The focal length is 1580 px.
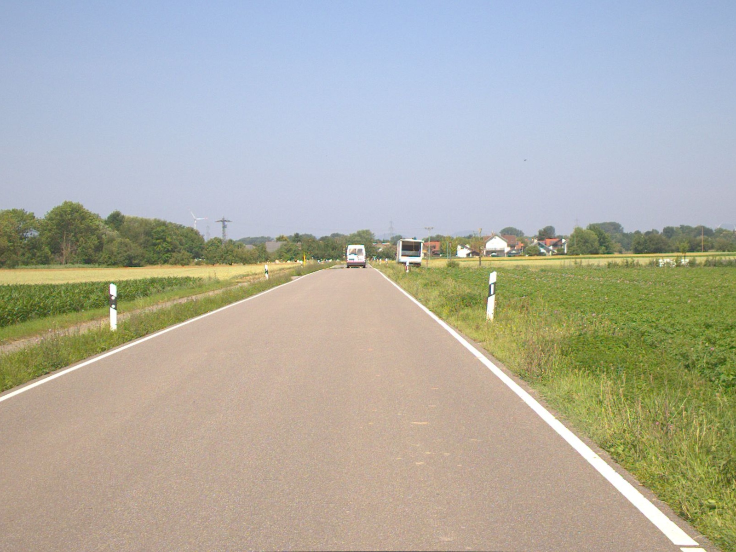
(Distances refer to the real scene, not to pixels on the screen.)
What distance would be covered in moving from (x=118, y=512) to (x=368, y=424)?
14.4 feet

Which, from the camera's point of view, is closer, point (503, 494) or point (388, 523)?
point (388, 523)

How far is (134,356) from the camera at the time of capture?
2331cm

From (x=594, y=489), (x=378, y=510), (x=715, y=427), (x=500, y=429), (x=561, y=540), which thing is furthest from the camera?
(x=500, y=429)

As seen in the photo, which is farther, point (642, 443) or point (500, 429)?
point (500, 429)

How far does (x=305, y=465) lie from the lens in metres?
10.9

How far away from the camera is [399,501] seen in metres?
9.40

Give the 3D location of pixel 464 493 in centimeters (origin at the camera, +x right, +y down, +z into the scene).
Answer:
(60, 133, 969)

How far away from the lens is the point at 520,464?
10963mm

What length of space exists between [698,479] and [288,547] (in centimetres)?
307

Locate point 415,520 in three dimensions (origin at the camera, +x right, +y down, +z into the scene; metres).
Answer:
(0.26, 1.35, 8.77)

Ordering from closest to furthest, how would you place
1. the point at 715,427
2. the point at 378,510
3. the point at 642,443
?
the point at 378,510
the point at 715,427
the point at 642,443

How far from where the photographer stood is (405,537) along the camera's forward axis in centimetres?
828

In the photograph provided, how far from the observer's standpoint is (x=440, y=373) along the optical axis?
18577 millimetres

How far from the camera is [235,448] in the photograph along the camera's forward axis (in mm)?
11807

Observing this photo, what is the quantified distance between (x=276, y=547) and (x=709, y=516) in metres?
2.50

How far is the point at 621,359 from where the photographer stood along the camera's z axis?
1674 centimetres

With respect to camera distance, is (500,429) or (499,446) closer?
(499,446)

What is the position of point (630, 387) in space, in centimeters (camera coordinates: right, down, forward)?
(227, 95, 1357)

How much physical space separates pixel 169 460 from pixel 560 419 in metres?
3.98

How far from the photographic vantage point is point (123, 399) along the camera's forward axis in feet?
53.2

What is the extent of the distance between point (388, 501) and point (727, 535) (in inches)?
83.1

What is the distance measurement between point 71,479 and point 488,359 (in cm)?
1102
